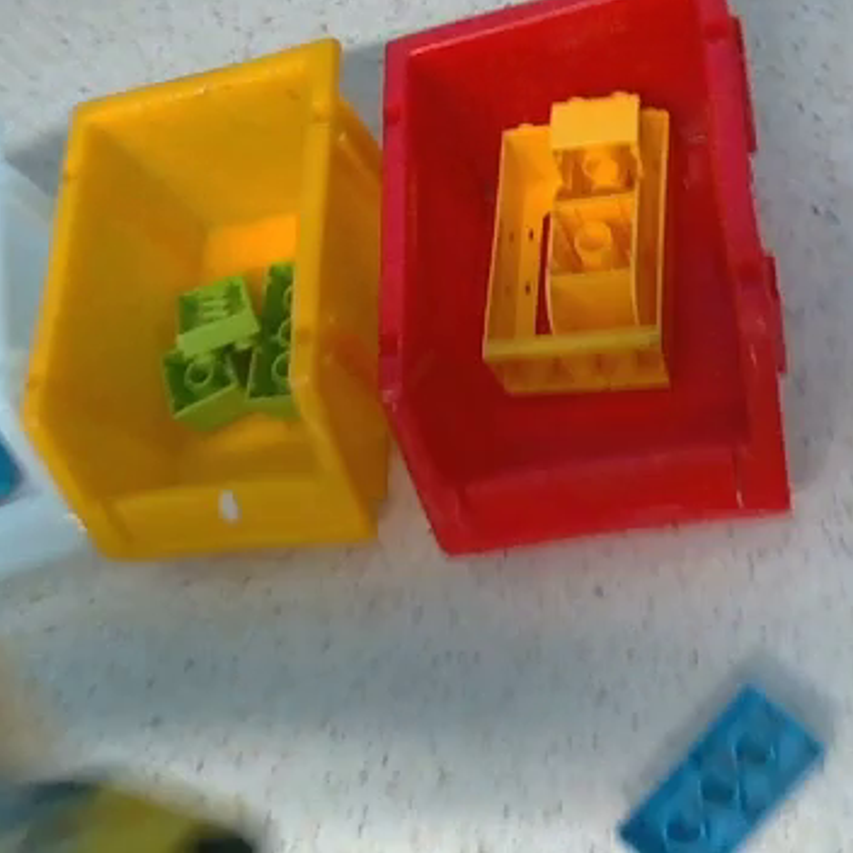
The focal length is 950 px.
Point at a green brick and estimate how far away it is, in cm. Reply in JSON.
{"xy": [219, 316], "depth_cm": 38.1}
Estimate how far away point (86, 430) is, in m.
0.359
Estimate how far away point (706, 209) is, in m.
0.360
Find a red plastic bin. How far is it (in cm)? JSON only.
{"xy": [510, 473], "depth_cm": 31.4}
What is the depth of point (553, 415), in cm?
36.2
